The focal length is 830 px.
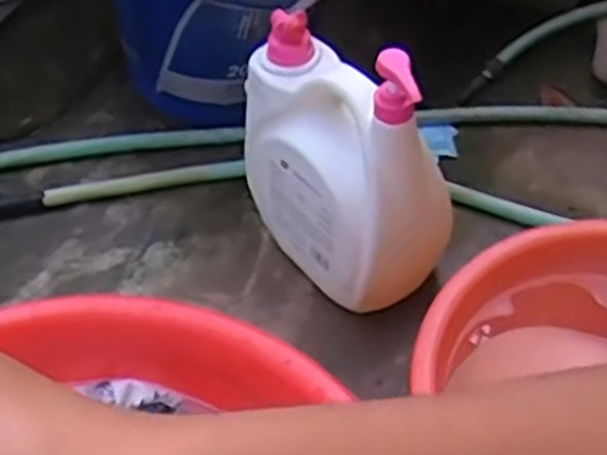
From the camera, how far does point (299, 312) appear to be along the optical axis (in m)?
0.925

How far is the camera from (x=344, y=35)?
1223 millimetres

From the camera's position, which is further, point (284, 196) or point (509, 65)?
point (509, 65)

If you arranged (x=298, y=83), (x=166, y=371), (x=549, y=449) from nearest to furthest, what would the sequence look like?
(x=549, y=449) < (x=166, y=371) < (x=298, y=83)

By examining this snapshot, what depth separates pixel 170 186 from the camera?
104.5 cm

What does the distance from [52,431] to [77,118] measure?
38.66 inches

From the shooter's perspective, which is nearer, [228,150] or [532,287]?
[532,287]

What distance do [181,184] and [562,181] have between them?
47.3cm

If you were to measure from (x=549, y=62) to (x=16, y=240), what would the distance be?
0.722m

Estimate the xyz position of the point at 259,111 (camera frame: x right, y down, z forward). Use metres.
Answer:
(-0.046, -0.122, 0.875)

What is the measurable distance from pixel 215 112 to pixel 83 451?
3.028 feet

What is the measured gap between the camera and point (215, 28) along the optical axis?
99.4 centimetres

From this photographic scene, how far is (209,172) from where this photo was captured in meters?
1.039

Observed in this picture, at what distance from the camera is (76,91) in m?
1.125

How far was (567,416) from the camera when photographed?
0.234 meters

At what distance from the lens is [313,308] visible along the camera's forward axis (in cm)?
92.6

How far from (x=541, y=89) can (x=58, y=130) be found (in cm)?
64.8

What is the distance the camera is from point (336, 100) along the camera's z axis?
78.9cm

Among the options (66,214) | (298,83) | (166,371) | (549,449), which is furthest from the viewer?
(66,214)

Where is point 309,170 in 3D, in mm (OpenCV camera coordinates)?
(6, -56, 825)

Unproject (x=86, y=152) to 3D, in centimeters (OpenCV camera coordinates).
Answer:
(-27.5, -9.5, 106.3)

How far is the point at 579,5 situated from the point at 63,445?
108.6 cm

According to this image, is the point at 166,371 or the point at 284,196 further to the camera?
the point at 284,196
